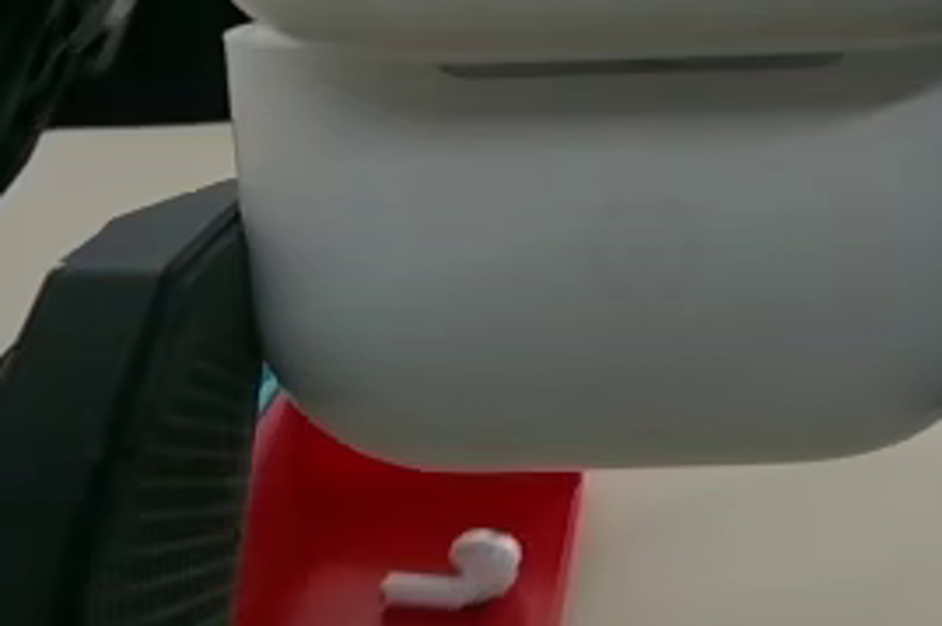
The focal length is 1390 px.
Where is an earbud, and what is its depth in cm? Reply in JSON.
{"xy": [488, 557], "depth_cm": 31.4}
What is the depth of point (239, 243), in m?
0.091
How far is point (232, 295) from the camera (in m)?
0.089
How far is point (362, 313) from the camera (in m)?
0.087
